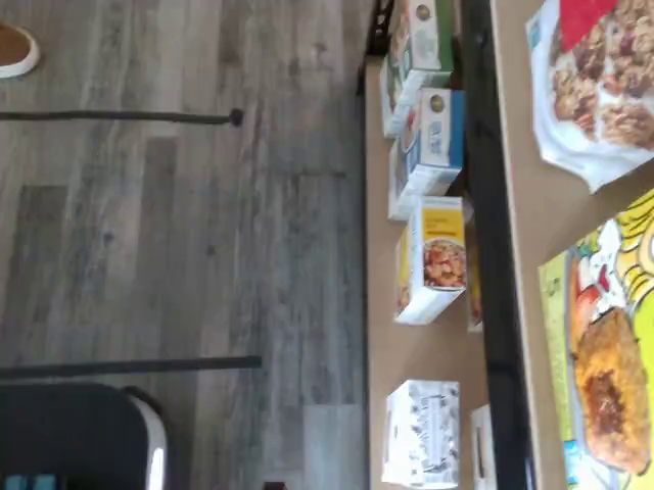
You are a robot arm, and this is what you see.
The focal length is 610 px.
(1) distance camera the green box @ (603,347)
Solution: around 26.3cm
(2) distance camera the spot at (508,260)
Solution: around 34.8cm
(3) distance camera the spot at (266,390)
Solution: around 101.1cm
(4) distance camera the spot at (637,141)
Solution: around 30.8cm
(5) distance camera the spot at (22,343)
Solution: around 101.0cm
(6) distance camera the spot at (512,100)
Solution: around 36.9cm
